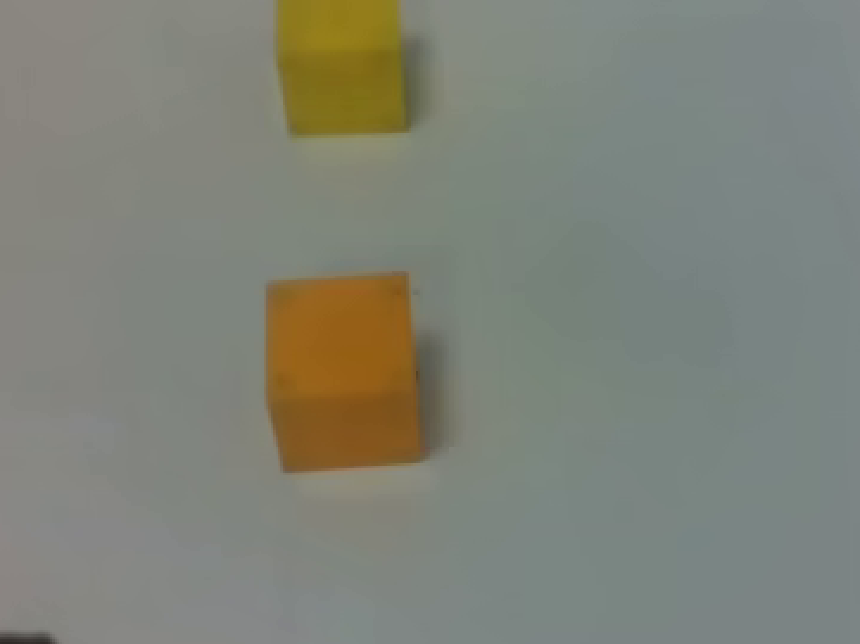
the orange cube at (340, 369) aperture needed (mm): 39
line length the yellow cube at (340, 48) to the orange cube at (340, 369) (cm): 12.7
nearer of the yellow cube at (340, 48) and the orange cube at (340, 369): orange cube
